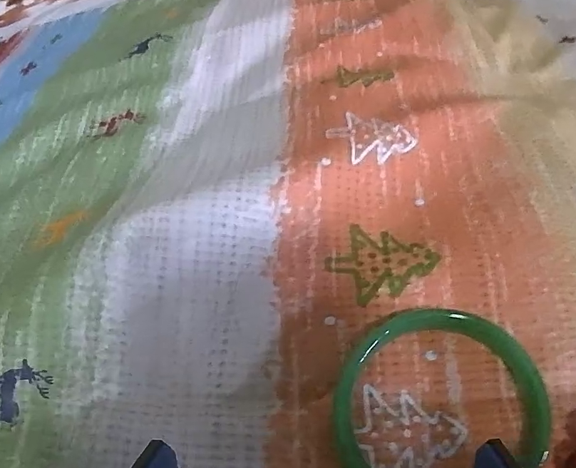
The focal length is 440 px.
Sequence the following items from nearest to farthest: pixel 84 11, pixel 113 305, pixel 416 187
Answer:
pixel 113 305, pixel 416 187, pixel 84 11

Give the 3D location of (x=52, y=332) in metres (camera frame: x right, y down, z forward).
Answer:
(-0.091, 0.033, 0.149)

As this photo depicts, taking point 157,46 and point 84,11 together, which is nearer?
point 157,46

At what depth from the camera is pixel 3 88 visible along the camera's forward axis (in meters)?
0.307

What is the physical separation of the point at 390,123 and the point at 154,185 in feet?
0.387

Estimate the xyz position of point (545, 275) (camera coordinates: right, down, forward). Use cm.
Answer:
(10.2, 1.2, 15.3)

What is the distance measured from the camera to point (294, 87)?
0.242 m

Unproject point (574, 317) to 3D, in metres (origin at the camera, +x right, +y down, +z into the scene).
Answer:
(0.109, 0.027, 0.139)

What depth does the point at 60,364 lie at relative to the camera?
14.0 cm

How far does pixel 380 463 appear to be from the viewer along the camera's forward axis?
11.6 centimetres

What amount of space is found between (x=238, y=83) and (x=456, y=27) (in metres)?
0.177

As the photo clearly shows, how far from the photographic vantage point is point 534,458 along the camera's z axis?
10.9cm

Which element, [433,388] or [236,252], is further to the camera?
[236,252]

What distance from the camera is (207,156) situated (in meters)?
0.206

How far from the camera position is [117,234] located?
0.173 metres

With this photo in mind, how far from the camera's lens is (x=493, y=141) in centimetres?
20.8

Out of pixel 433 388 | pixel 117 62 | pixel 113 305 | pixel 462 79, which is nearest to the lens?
pixel 433 388

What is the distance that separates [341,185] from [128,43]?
23.4 cm

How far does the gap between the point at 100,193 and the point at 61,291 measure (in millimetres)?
56

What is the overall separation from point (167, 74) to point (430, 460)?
259 mm

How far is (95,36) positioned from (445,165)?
314mm

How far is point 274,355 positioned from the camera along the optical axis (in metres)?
0.140

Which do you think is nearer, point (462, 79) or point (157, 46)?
point (462, 79)
